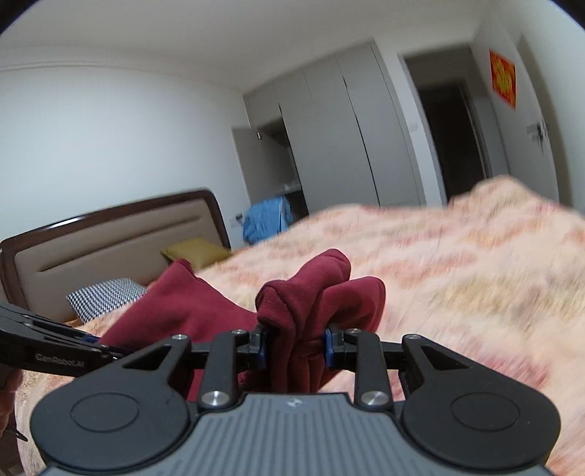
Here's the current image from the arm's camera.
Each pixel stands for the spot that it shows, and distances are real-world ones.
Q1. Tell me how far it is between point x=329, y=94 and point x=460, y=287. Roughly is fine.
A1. Approximately 9 feet.

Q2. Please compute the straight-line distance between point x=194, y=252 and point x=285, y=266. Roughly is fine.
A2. Approximately 3 feet.

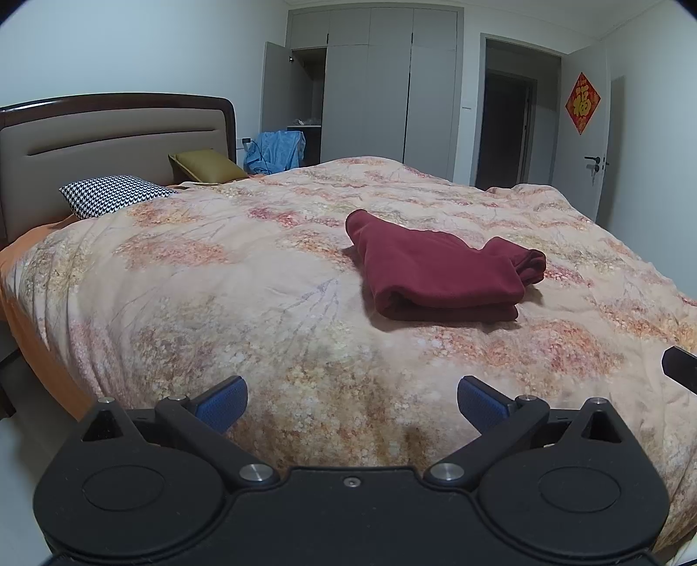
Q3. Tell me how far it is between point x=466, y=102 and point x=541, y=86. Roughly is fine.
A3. Approximately 6 feet.

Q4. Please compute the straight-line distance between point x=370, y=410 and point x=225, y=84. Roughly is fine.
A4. Approximately 9 feet.

